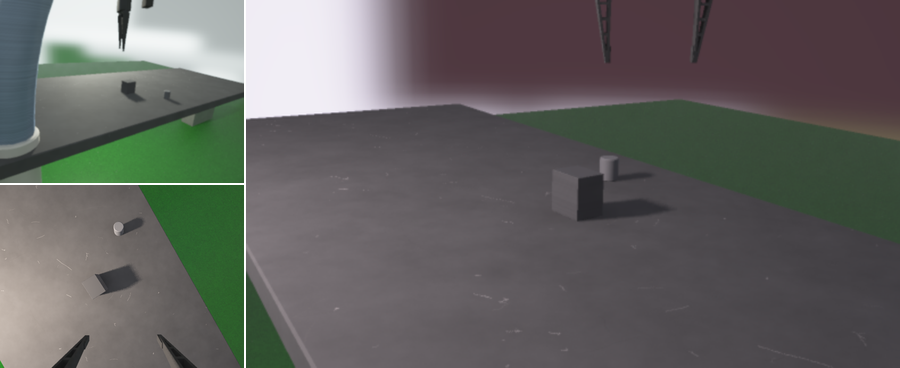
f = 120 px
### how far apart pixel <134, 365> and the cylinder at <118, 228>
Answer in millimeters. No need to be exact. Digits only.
334

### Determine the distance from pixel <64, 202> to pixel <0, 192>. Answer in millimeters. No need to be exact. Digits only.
157

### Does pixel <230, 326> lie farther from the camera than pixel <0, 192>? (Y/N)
Y

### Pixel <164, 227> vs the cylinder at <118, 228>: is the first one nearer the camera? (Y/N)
N

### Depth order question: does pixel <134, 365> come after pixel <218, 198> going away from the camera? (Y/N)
N

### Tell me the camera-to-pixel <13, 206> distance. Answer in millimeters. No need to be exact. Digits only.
286

